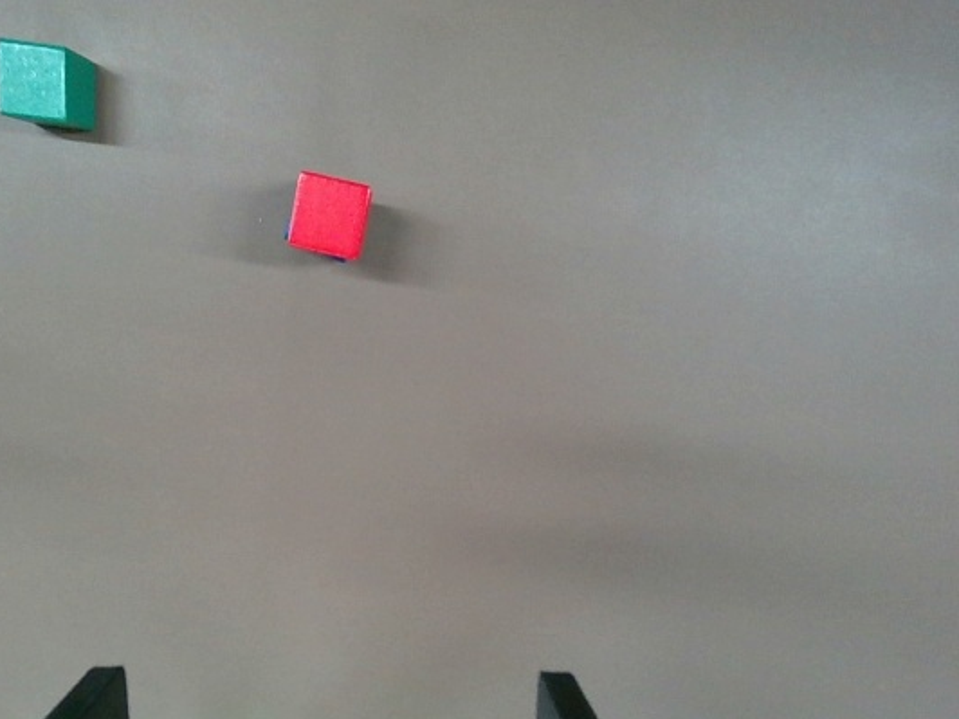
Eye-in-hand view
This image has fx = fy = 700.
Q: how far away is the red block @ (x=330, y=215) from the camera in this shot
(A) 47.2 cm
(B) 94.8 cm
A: (A)
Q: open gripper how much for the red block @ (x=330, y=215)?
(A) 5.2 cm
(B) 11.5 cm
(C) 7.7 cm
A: (A)
